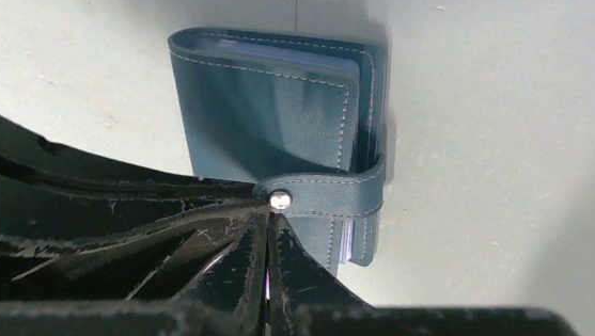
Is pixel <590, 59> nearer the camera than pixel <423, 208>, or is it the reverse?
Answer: pixel <590, 59>
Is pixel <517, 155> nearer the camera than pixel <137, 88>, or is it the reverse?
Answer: pixel <517, 155>
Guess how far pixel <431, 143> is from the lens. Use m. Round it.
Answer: 0.16
